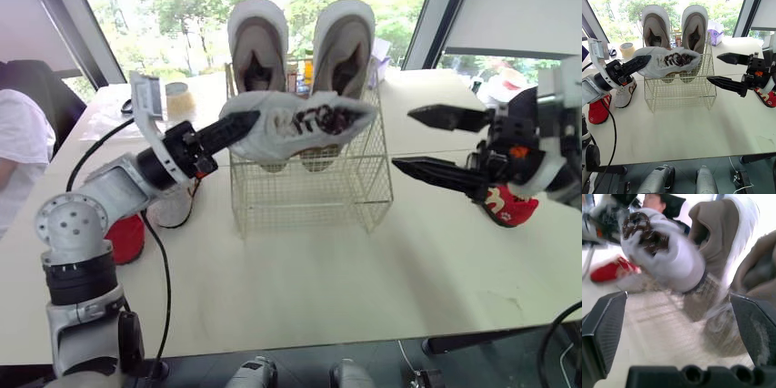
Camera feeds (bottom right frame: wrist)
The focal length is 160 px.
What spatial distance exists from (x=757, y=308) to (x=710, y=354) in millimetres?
308

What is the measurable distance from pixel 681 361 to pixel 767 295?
0.718ft

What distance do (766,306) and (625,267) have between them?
19.68 inches

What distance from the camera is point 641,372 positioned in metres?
0.046

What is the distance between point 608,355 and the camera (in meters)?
0.068

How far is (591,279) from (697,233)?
0.409 meters

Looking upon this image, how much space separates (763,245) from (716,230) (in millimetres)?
88

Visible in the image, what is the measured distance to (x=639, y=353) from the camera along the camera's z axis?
1.093 ft

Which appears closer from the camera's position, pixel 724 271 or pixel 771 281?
pixel 771 281

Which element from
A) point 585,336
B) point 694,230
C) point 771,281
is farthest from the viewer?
point 694,230

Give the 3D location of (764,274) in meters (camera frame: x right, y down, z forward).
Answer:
(0.107, -0.020, 0.205)

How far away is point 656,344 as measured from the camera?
0.359 meters

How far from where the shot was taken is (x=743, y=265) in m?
0.220

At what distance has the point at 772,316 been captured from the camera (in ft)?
0.227

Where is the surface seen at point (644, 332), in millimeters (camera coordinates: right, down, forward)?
(-84, 102, 381)

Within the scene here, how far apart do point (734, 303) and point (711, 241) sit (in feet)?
0.611

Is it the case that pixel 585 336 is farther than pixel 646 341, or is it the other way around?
pixel 646 341

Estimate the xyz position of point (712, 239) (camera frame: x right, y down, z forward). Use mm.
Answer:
(55, -86, 263)

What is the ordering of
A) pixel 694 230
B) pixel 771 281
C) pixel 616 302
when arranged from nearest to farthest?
pixel 616 302 < pixel 771 281 < pixel 694 230

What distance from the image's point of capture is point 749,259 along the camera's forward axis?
21.3cm

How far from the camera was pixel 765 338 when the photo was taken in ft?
0.229

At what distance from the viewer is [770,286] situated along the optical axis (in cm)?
20.0

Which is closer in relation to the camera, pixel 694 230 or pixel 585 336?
pixel 585 336
